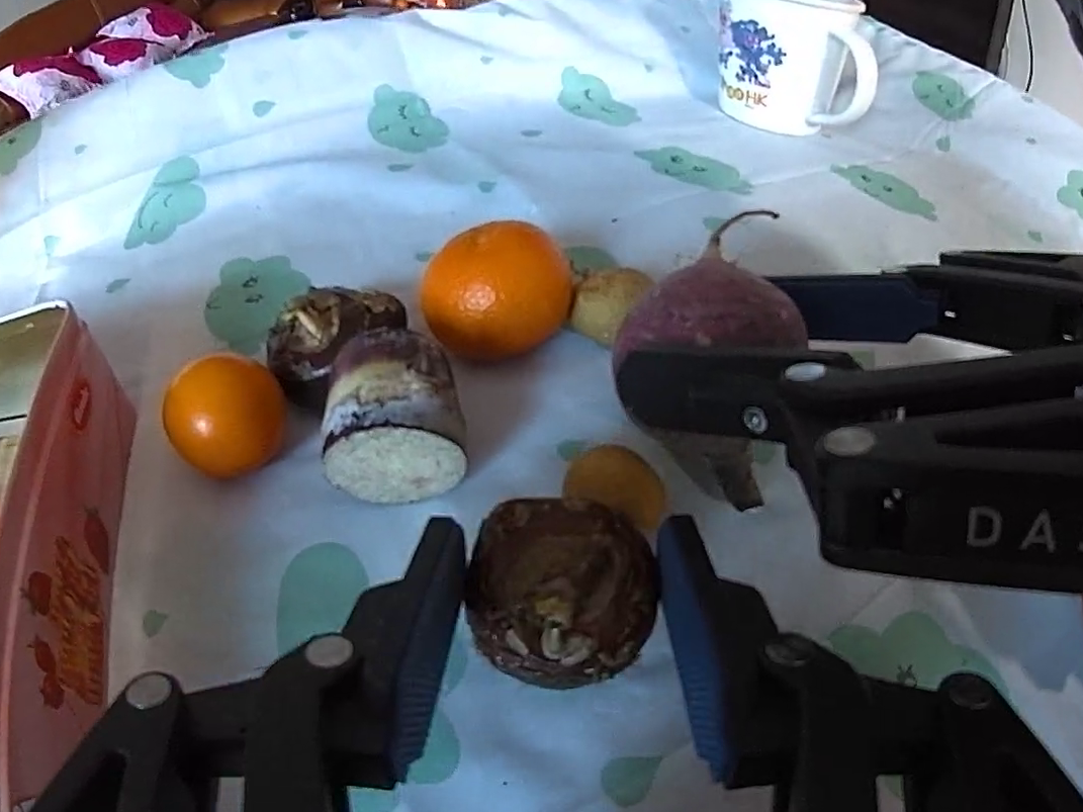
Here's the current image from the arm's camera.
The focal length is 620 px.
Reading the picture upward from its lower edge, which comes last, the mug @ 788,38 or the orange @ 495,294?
the mug

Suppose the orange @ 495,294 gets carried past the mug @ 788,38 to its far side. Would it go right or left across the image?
right

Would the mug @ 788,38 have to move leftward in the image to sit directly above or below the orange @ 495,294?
yes

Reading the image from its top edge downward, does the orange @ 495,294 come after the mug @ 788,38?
yes

